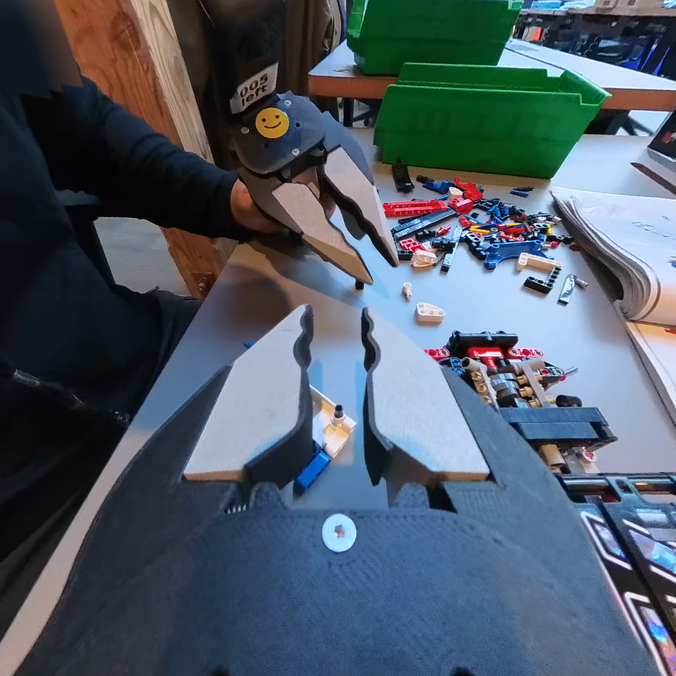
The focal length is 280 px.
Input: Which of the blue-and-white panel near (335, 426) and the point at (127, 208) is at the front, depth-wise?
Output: The blue-and-white panel near (335, 426)
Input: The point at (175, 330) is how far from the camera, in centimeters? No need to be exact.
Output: 35 cm
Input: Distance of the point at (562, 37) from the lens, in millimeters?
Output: 2819 mm
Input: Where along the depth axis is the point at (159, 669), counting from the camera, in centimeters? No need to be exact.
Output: 4 cm
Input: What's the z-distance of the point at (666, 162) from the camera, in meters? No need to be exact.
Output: 0.49 m
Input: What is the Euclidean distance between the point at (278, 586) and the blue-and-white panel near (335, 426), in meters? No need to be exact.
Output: 0.14 m
